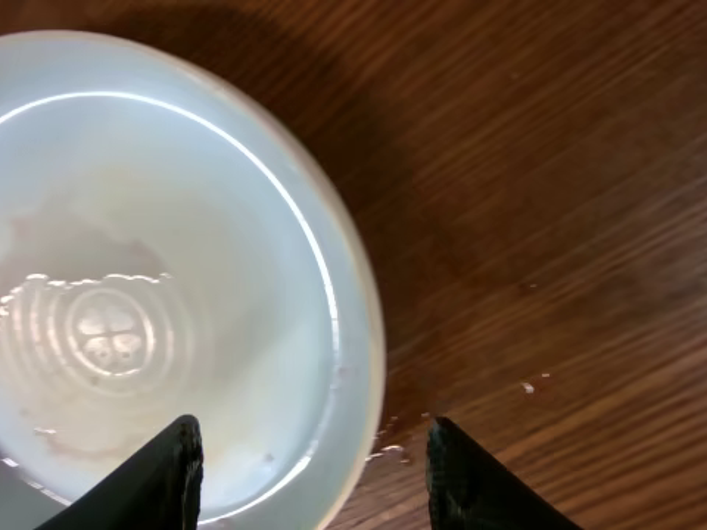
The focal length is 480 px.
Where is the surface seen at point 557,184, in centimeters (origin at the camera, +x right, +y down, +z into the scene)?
(5.8, -2.3, 14.2)

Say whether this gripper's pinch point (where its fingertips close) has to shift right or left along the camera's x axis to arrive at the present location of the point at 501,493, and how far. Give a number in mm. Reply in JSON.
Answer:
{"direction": "right", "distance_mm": 28}

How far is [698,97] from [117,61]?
0.160m

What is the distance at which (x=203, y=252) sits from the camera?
158mm

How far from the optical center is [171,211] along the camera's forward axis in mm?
156

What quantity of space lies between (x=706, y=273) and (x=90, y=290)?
7.73 inches

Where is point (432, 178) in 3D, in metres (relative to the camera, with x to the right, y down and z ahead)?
(0.023, -0.026, 0.147)

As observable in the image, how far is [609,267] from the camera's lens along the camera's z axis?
0.145 m

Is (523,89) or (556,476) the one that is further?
(556,476)

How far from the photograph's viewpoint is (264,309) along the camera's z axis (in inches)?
6.27

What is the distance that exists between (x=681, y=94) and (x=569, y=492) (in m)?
0.123

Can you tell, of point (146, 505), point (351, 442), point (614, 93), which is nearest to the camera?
point (146, 505)

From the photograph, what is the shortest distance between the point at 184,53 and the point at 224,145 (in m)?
0.035

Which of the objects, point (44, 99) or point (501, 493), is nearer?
point (501, 493)

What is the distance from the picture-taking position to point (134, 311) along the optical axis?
0.540 feet

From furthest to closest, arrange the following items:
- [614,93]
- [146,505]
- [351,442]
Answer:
[351,442] → [614,93] → [146,505]

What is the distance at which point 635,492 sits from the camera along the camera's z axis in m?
0.157

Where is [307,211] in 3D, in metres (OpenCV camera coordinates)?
(-0.014, -0.016, 0.145)

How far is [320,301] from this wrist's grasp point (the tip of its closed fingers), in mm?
65

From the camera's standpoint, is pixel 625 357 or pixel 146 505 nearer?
pixel 146 505

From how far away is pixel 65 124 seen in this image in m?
0.149

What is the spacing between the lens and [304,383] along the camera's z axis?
0.162 m

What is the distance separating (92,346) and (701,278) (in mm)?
198

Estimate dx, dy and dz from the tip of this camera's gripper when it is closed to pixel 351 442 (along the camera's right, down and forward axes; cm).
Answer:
(0.7, 2.4, 6.3)

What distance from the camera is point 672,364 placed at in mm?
148

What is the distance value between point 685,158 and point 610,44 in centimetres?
3.7

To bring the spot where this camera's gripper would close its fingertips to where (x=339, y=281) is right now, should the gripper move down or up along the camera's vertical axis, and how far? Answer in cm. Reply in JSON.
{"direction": "up", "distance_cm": 2.9}
